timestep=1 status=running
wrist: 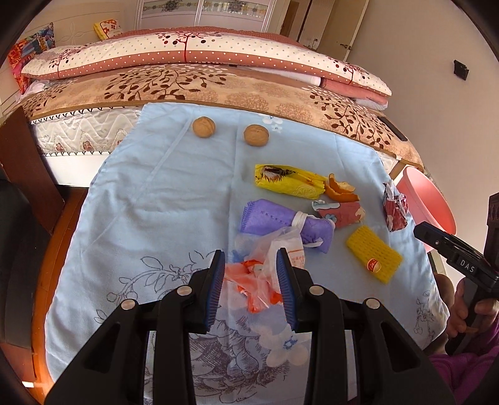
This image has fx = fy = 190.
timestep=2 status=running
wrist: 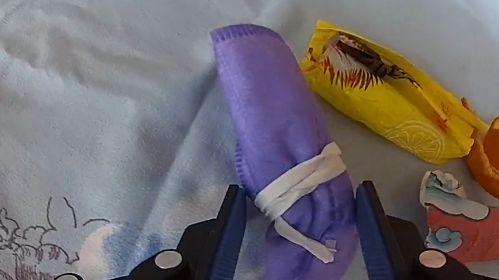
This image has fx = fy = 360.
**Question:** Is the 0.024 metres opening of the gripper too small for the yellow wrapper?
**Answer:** yes

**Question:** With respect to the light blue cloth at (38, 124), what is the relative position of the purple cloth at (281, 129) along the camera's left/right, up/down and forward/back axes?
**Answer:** right: 0.095 metres, then down: 0.000 metres, then forward: 0.005 metres

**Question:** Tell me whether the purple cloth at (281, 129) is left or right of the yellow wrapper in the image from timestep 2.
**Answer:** left

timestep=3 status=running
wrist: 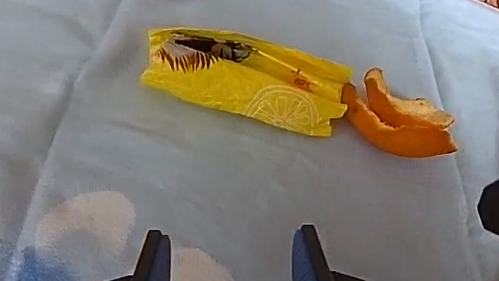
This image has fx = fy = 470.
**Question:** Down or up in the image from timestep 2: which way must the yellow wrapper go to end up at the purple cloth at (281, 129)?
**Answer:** down

